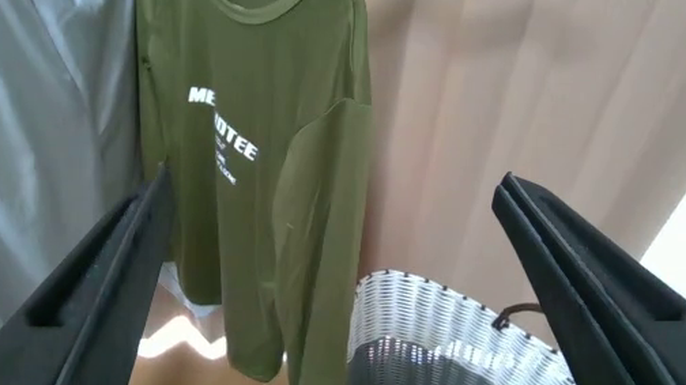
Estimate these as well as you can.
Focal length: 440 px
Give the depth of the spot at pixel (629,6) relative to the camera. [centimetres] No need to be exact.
73 cm or so.
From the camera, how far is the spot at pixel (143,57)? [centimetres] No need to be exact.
I'd estimate 55 cm.
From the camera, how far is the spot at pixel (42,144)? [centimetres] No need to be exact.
The spot at pixel (42,144) sits about 47 cm away.
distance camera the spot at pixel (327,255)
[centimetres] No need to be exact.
It's roughly 32 cm from the lens.
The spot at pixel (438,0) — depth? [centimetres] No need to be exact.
Approximately 73 cm.
